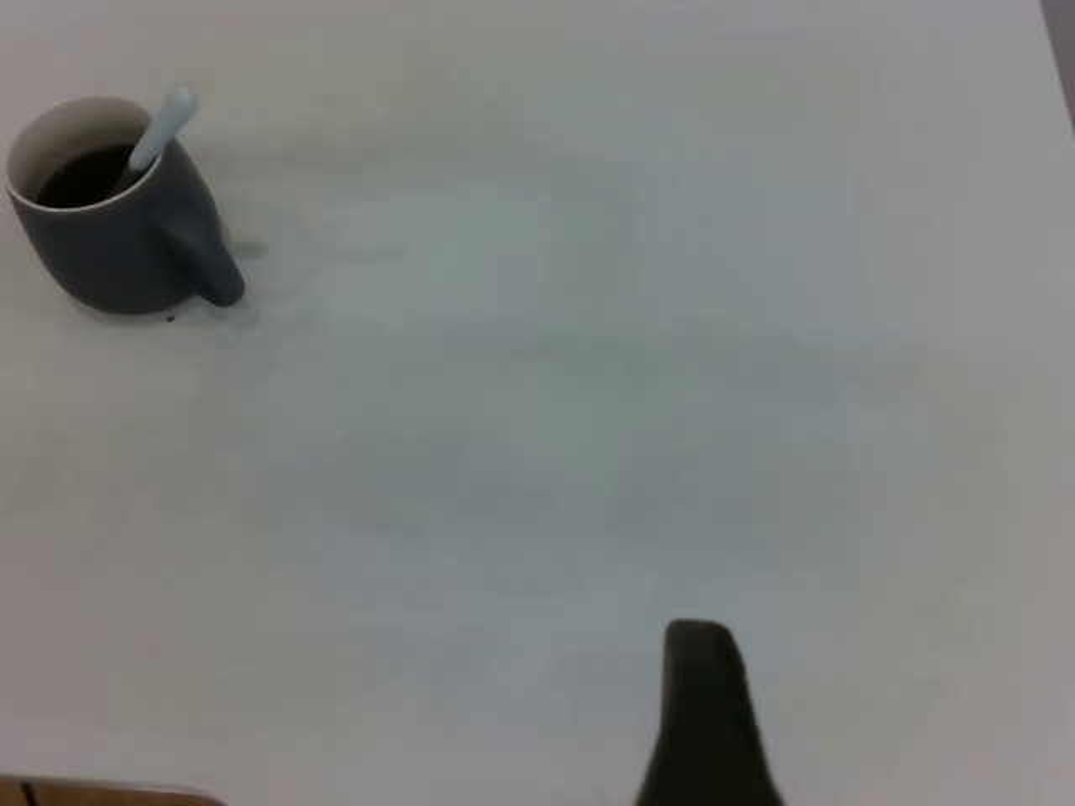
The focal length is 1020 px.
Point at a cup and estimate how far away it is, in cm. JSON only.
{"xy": [108, 252], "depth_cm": 53.4}
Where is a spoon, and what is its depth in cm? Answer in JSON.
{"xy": [167, 125], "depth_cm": 50.9}
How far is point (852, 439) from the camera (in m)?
0.534
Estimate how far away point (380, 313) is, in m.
0.578
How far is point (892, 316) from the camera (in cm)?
57.3
